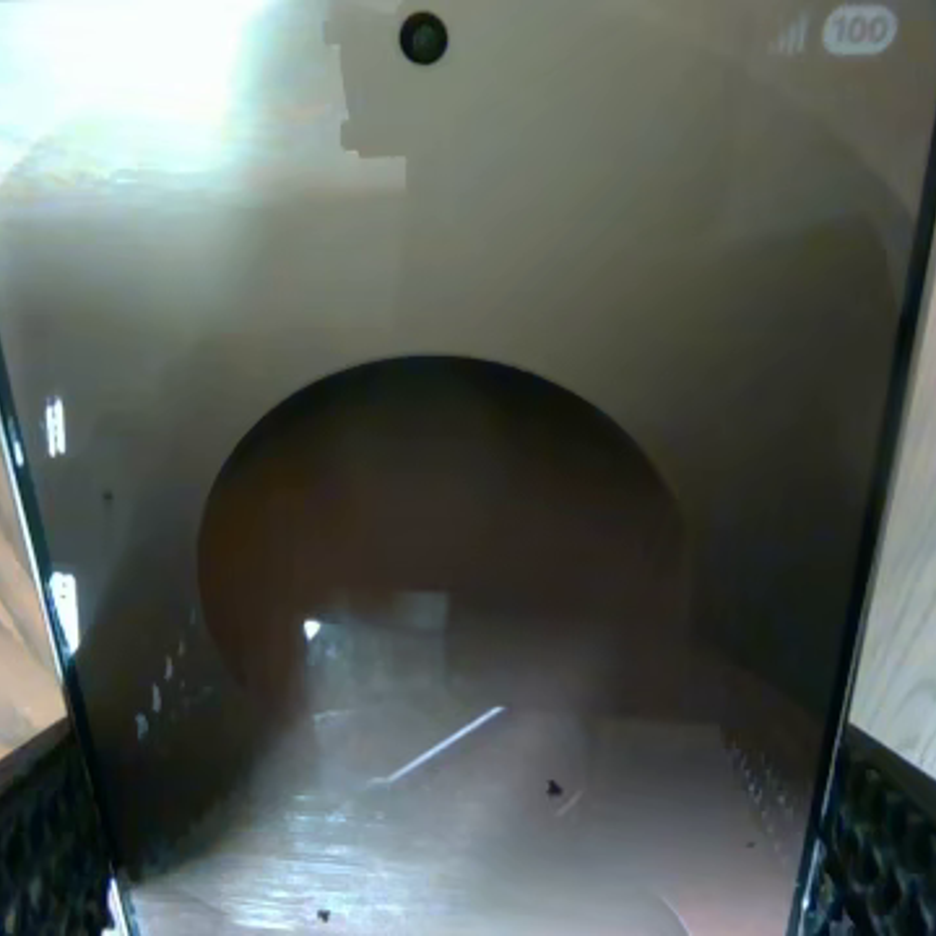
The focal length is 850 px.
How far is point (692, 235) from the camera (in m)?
0.075
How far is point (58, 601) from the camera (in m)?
0.090
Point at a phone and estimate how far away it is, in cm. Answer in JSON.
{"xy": [445, 271], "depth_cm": 7.7}
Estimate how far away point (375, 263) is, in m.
0.076
